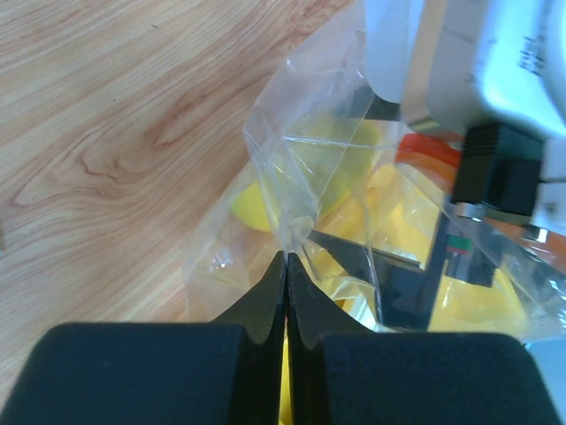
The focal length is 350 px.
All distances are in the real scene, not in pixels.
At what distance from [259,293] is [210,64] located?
19.0 centimetres

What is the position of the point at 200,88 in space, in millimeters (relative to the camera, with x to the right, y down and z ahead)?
(-60, -85, 231)

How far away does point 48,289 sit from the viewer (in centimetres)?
19.8

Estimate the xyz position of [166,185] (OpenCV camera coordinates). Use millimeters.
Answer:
(-80, -19, 226)

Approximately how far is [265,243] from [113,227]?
0.099 metres

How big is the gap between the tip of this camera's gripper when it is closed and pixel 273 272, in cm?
3.1

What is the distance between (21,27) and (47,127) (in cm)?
5.2

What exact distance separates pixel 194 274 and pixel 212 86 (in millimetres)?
129

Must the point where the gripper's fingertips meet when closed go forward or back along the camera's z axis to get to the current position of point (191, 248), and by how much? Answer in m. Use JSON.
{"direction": "forward", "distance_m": 0.088}

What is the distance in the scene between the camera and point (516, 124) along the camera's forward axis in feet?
0.202

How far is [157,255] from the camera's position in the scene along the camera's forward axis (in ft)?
0.743

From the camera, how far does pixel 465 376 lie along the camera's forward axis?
3.0 centimetres

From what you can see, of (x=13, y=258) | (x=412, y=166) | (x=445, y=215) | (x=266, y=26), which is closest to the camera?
(x=412, y=166)

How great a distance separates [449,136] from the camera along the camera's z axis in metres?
0.076

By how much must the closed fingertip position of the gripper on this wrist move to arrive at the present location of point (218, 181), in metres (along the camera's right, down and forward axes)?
(-0.048, -0.044, 0.094)

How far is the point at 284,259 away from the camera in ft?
0.442

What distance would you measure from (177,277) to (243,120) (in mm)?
119

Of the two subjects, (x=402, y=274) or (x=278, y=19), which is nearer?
(x=402, y=274)

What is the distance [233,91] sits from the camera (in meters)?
0.243

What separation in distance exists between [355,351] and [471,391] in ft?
0.033

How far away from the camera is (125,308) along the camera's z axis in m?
0.219

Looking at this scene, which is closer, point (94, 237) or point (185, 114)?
point (94, 237)

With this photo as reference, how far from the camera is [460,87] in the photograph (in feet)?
0.210

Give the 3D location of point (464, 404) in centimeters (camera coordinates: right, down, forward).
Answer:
(1.5, 1.6, 2.9)

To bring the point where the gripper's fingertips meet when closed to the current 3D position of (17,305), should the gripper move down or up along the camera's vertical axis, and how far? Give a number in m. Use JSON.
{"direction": "down", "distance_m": 0.030}

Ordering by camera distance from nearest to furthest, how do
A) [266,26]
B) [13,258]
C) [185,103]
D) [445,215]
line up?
[445,215]
[13,258]
[185,103]
[266,26]

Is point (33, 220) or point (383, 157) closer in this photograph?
point (33, 220)
